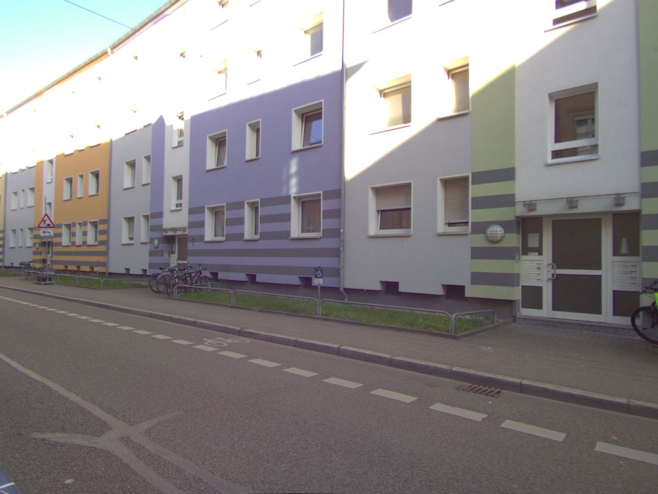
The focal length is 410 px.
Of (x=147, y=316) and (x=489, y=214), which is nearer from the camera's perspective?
(x=489, y=214)

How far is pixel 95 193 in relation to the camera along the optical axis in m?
22.8

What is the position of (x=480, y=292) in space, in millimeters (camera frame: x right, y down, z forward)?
(3374, 994, 9472)

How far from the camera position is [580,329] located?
841 cm

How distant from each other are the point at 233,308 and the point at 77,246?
17.3 meters

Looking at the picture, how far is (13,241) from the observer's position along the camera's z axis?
29.7 meters

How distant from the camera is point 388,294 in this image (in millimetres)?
11193

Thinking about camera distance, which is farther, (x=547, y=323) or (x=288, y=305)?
(x=288, y=305)

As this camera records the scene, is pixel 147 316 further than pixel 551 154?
Yes

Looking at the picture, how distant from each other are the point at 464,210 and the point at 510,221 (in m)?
1.16

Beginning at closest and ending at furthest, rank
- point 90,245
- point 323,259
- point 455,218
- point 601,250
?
point 601,250, point 455,218, point 323,259, point 90,245

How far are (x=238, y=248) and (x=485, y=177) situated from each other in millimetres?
8567

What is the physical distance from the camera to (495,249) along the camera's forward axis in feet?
30.5

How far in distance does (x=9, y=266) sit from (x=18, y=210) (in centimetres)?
426

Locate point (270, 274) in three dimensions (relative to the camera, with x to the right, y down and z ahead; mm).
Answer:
(-1960, 887, 13490)

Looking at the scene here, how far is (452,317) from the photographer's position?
8798mm

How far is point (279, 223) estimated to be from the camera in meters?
13.3

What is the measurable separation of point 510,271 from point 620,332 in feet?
6.93

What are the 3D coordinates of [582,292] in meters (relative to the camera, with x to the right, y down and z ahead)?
(5.10, 0.90, 8.71)

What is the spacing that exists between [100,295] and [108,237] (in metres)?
7.89

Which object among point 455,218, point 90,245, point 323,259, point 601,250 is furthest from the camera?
point 90,245

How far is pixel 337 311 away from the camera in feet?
32.9

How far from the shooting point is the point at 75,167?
23.5 metres
